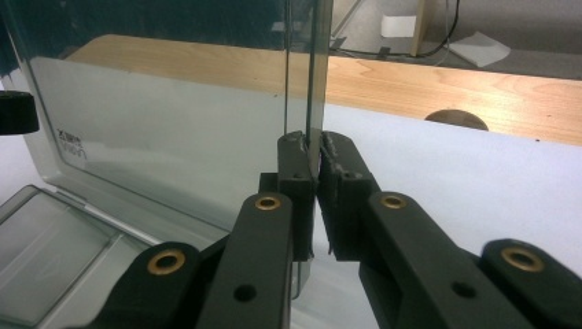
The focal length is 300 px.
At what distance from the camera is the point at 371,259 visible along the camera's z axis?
0.075 meters

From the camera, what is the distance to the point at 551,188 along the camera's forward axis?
0.176m

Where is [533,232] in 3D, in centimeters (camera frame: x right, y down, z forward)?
(13.3, 3.7, 16.2)

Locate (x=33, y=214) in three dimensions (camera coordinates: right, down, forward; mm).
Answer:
(-163, 32, 188)

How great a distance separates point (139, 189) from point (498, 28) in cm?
182.2

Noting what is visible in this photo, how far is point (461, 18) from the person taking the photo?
1.559 meters

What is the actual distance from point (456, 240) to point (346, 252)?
11.6 cm

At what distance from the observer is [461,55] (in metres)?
1.358

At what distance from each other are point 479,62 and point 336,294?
58.95 inches

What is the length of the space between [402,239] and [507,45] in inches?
67.40

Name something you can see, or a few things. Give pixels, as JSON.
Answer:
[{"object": "wooden strip", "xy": [206, 65]}]

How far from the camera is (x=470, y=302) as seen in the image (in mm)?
47

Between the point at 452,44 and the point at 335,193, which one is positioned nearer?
the point at 335,193

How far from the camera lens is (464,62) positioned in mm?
1327

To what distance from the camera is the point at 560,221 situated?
6.42 inches

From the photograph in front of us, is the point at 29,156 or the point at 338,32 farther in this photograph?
the point at 338,32

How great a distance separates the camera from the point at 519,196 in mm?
176

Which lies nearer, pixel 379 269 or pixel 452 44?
pixel 379 269
